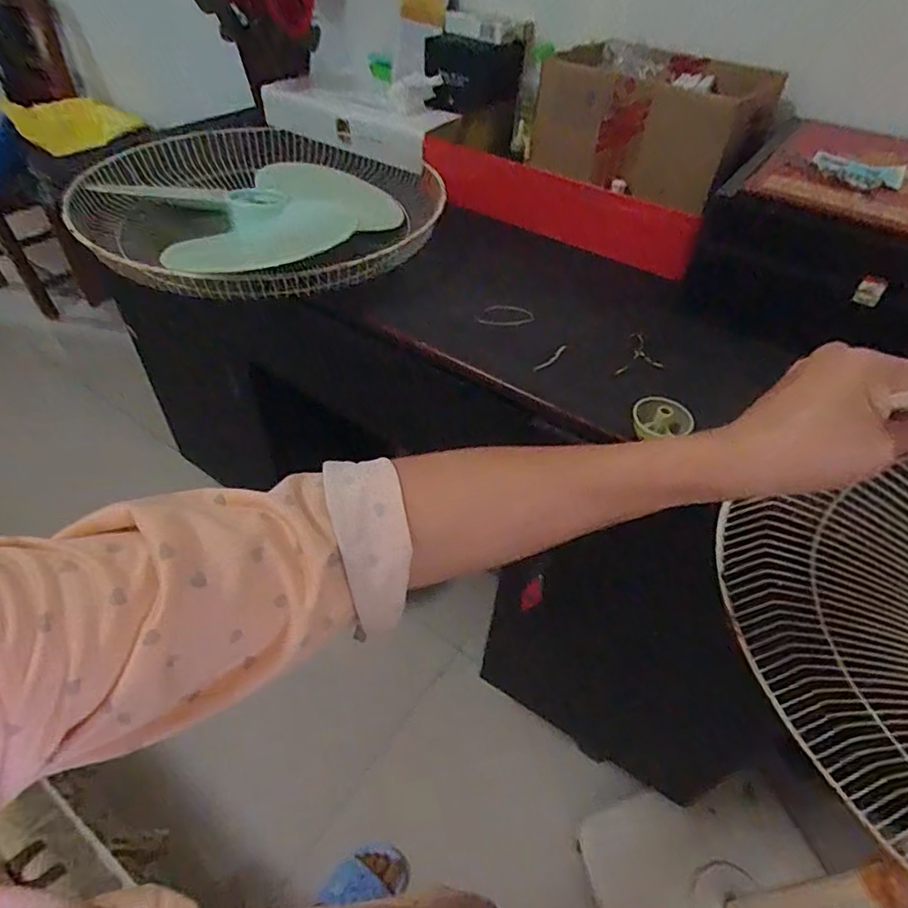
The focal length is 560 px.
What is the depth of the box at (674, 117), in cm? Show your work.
Edges: (536, 95), (764, 139)
Actual size ~ 32.8 cm
Apparent size = sqrt((764 - 536)**2 + (139 - 95)**2) = 232 px
Depth = focal length * actual size / apparent size = 560 * 32.8 / 232 = 79.2 cm
